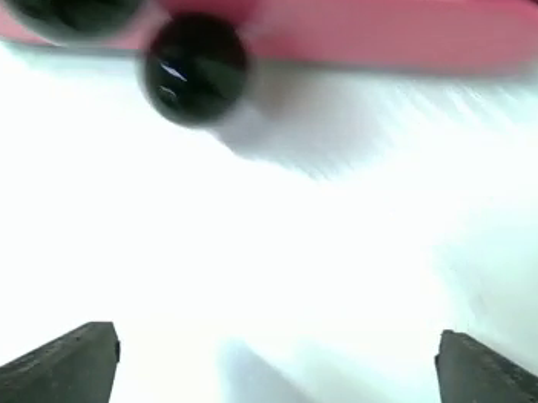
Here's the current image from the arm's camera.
Could you tell me whether the black knob at 196,63 would fit into a gap 1 cm wide?
No.
Distance of the black knob at 196,63 from the lens?
15.3 cm.
